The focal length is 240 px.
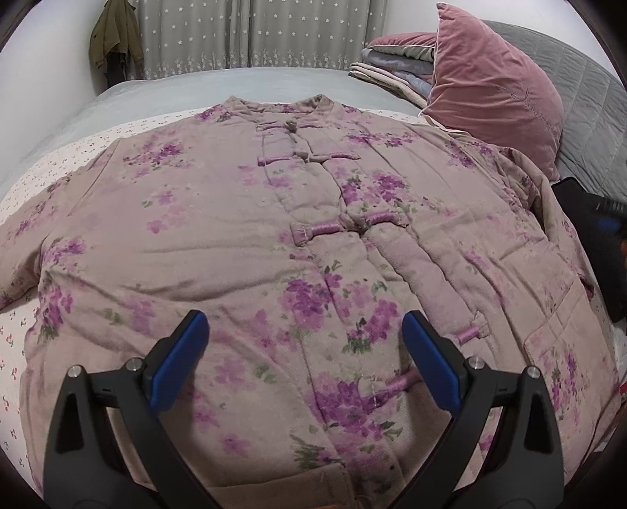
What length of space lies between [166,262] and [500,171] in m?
0.425

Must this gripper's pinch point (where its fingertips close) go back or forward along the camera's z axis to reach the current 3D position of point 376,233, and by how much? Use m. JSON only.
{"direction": "forward", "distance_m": 0.045}

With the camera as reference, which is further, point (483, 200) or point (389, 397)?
point (483, 200)

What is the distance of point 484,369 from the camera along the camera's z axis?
0.189ft

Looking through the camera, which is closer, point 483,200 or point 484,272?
point 484,272

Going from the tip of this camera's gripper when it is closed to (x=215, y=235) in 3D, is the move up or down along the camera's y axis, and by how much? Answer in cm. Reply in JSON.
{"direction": "up", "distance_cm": 4.3}

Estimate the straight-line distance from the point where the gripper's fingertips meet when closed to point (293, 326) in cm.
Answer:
1.3

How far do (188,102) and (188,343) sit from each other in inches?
24.46

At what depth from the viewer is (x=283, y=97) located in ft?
1.708

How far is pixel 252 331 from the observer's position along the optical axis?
0.117 m

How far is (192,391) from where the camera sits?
9.0 cm

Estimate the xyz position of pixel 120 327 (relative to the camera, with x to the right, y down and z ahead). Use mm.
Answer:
(-100, 44, 98)

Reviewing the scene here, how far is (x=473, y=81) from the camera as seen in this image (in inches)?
14.12

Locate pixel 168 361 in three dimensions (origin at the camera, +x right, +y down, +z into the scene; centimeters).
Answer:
(-4.8, 4.0, 6.9)

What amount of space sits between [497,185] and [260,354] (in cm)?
35.5

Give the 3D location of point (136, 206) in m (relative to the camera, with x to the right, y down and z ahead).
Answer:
(-0.141, -0.035, 0.167)

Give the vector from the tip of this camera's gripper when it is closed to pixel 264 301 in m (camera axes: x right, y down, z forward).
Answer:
(-0.021, -0.006, -0.002)

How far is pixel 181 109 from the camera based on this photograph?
0.441 meters

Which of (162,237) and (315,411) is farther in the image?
(162,237)

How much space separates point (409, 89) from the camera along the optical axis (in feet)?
2.159

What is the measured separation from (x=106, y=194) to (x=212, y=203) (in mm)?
120

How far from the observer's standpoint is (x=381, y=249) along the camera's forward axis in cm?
16.7

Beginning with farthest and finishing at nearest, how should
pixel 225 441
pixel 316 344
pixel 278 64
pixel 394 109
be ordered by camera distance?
pixel 278 64, pixel 394 109, pixel 316 344, pixel 225 441

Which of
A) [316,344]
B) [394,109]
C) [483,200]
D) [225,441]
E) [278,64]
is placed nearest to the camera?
[225,441]

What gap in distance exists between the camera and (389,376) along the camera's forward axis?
104 millimetres

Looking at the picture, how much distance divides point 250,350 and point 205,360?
0.077ft

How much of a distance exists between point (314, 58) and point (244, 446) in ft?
8.101
